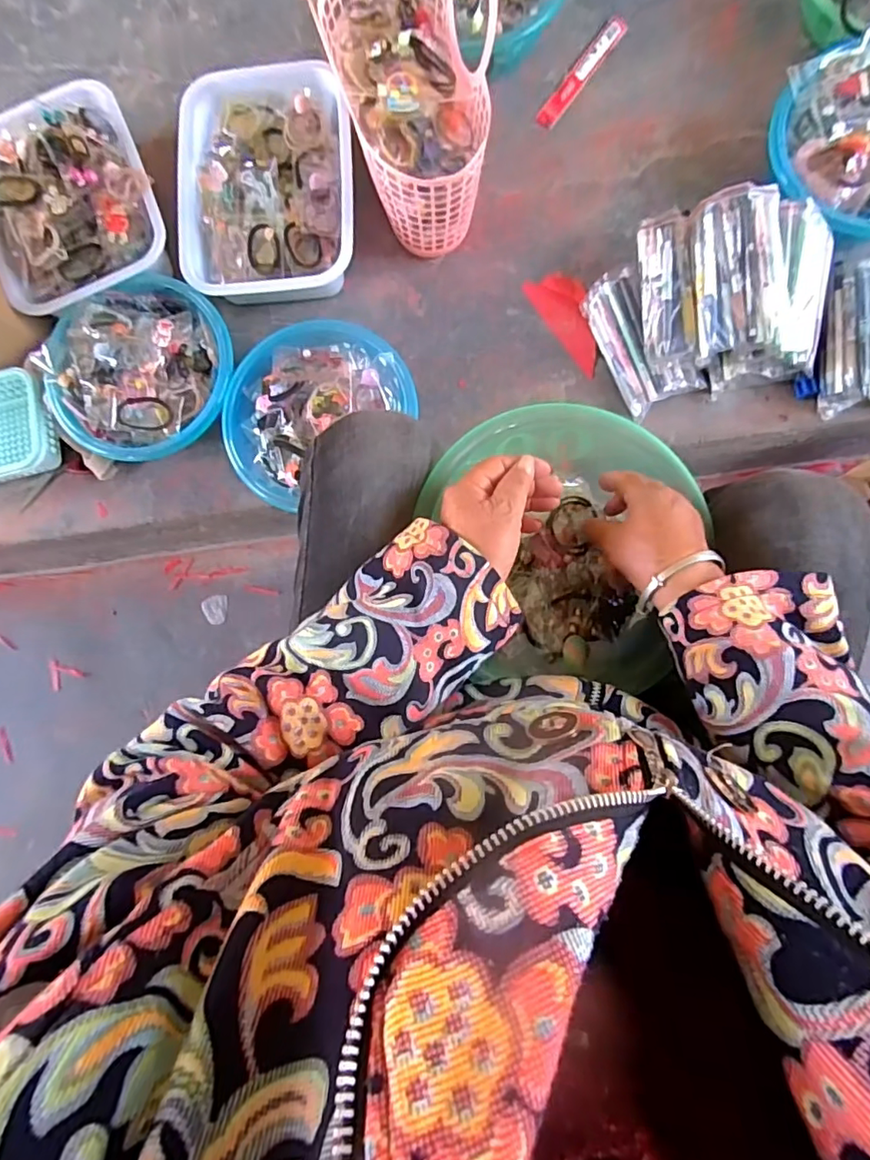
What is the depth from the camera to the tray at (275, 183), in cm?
68.5
